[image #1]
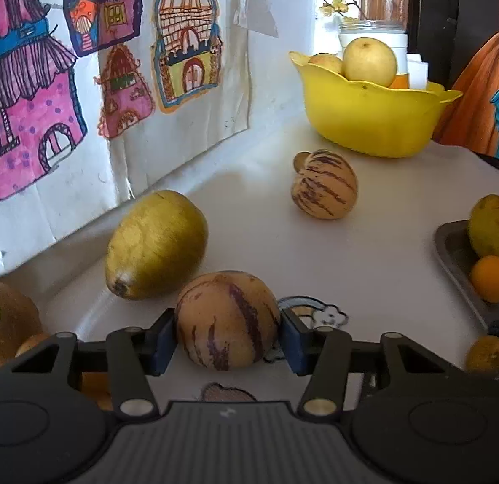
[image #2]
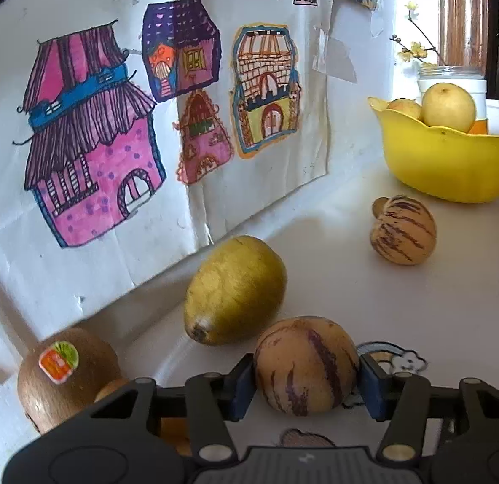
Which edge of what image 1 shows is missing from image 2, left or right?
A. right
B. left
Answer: A
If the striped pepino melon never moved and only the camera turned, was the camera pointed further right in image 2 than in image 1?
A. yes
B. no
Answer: B
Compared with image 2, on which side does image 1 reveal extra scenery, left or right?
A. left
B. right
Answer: B
